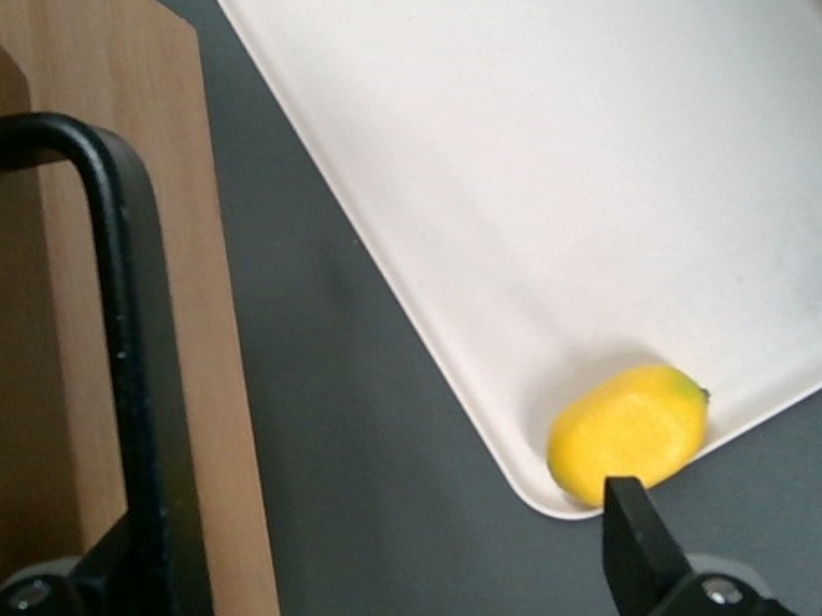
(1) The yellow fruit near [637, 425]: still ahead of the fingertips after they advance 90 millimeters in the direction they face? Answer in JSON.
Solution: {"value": true}
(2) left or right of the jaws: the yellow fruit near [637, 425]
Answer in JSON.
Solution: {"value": "right"}
